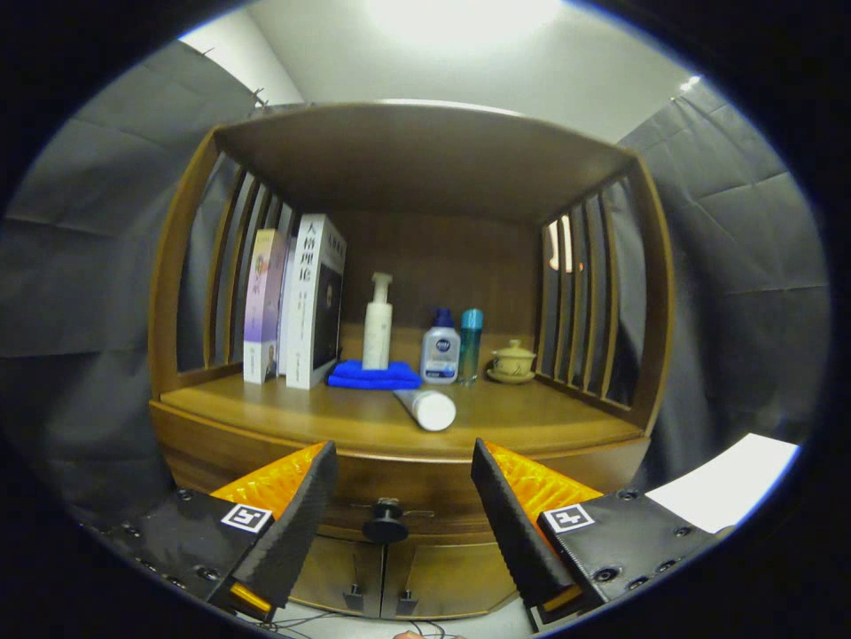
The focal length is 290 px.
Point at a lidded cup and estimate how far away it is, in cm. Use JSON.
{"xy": [512, 362], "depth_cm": 46.6}
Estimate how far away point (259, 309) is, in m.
0.35
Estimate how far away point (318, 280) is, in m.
0.37
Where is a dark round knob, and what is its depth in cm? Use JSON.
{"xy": [386, 524], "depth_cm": 17.9}
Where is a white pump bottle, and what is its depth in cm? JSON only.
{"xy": [378, 324], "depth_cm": 46.0}
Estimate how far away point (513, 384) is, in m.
0.47
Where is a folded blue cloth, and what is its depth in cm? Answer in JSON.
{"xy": [371, 375], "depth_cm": 40.3}
